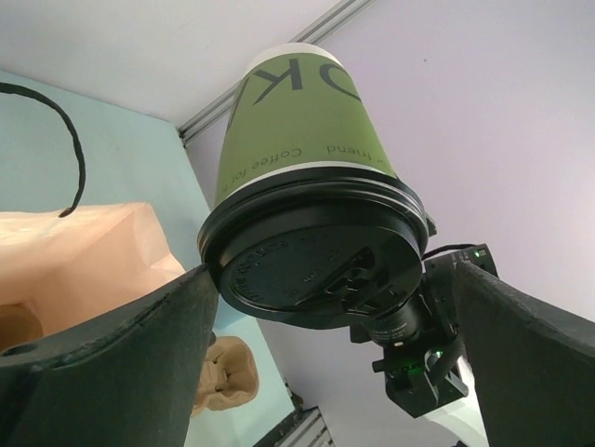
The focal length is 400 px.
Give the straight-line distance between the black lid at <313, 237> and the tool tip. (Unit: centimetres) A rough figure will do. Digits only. 3
